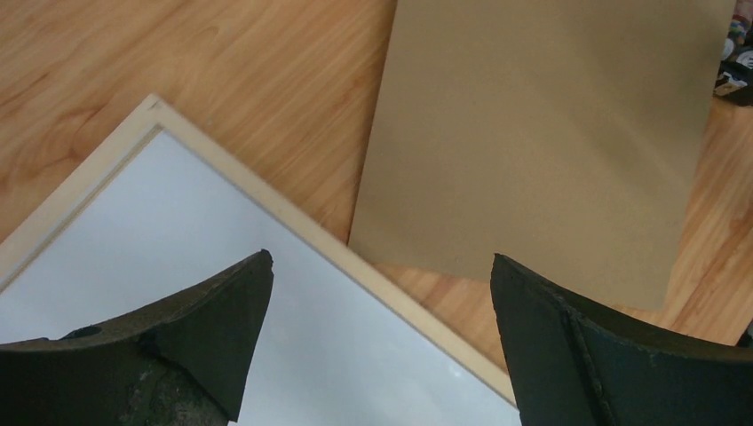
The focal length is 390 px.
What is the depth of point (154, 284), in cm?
28.9
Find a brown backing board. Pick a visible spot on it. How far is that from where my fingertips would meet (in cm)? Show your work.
Where the fingertips would meet: at (379, 261), depth ≈ 14.9 cm
Brown backing board: at (544, 95), depth ≈ 33.9 cm
Forward = object depth - fingertip depth = 33.9 - 14.9 = 19.0 cm
Right of the fingertips ≈ 14.5 cm
Down from the fingertips ≈ -12.5 cm
Total distance = √(forward² + right² + down²) = √(19.0² + 14.5² + (-12.5)²) = 27.0 cm
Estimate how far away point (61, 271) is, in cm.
27.9
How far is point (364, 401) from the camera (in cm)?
31.0
